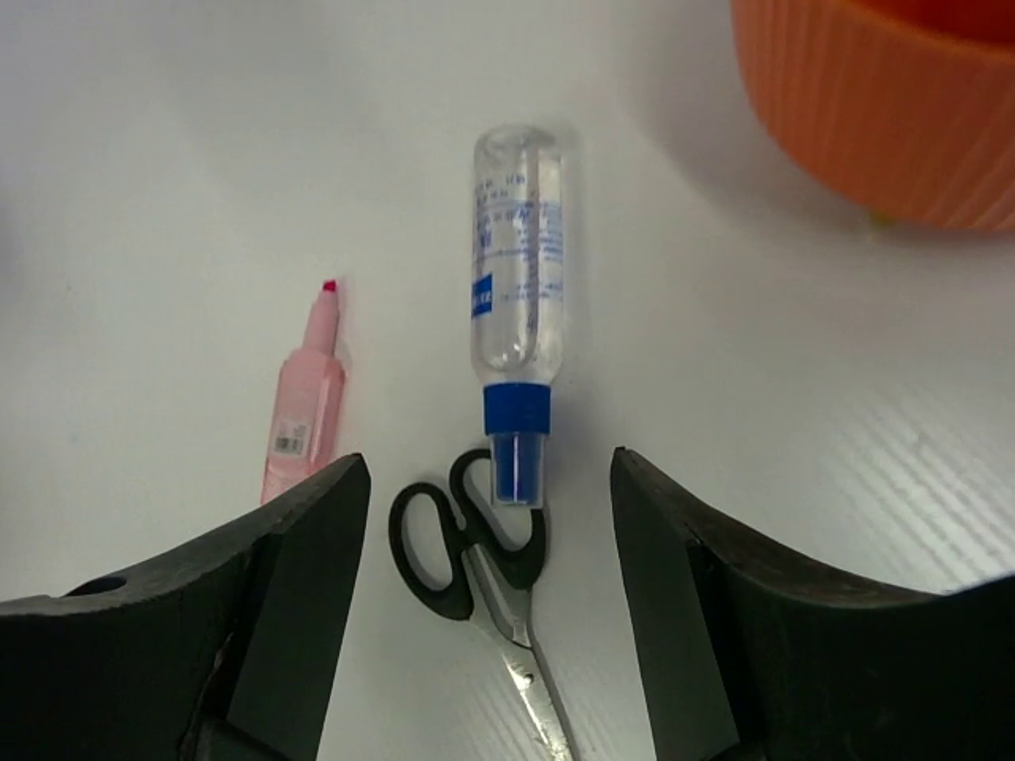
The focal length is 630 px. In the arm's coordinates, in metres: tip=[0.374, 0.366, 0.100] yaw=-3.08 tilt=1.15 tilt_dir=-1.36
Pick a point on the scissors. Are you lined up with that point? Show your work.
Scissors: at (487, 593)
Where the gripper would land, going straight down: (567, 491)
Gap right in the picture ≈ -0.030 m
Gap up in the picture ≈ -0.034 m
Picture right, in the arm's axes = (cos(yaw), sin(yaw)) = (cos(-3.08), sin(-3.08)) = (-0.998, -0.062)
Picture up, in the arm's axes = (-sin(yaw), cos(yaw)) = (0.062, -0.998)
Move = gap right × picture right + gap up × picture up = -0.030 × (-0.998, -0.062) + (-0.034) × (0.062, -0.998) = (0.028, 0.036) m
Goal = tip + move = (0.374, 0.366) + (0.028, 0.036) = (0.402, 0.402) m
Distance to move = √(0.028² + 0.036²) = 0.046 m
Lined up (within 0.02 m)? 0.046 ≥ 0.02, so no
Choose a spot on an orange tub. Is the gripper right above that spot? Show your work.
Orange tub: at (885, 94)
Where the gripper would land, going straight down: (567, 491)
Gap right in the picture ≈ 0.095 m
Gap up in the picture ≈ 0.075 m
Picture right, in the arm's axes = (cos(yaw), sin(yaw)) = (cos(-3.08), sin(-3.08)) = (-0.998, -0.062)
Picture up, in the arm's axes = (-sin(yaw), cos(yaw)) = (0.062, -0.998)
Move = gap right × picture right + gap up × picture up = 0.095 × (-0.998, -0.062) + 0.075 × (0.062, -0.998) = (-0.090, -0.081) m
Goal = tip + move = (0.374, 0.366) + (-0.090, -0.081) = (0.284, 0.285) m
Distance to move = √((-0.090)² + (-0.081)²) = 0.121 m
Lined up (within 0.02 m)? 0.121 ≥ 0.02, so no
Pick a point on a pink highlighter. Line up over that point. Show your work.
Pink highlighter: at (311, 379)
Where the gripper would land, going straight down: (567, 491)
Gap right in the picture ≈ -0.099 m
Gap up in the picture ≈ 0.046 m
Picture right, in the arm's axes = (cos(yaw), sin(yaw)) = (cos(-3.08), sin(-3.08)) = (-0.998, -0.062)
Picture up, in the arm's axes = (-sin(yaw), cos(yaw)) = (0.062, -0.998)
Move = gap right × picture right + gap up × picture up = -0.099 × (-0.998, -0.062) + 0.046 × (0.062, -0.998) = (0.102, -0.040) m
Goal = tip + move = (0.374, 0.366) + (0.102, -0.040) = (0.476, 0.326) m
Distance to move = √(0.102² + (-0.040)²) = 0.110 m
Already lined up (within 0.02 m)? 0.110 ≥ 0.02, so no
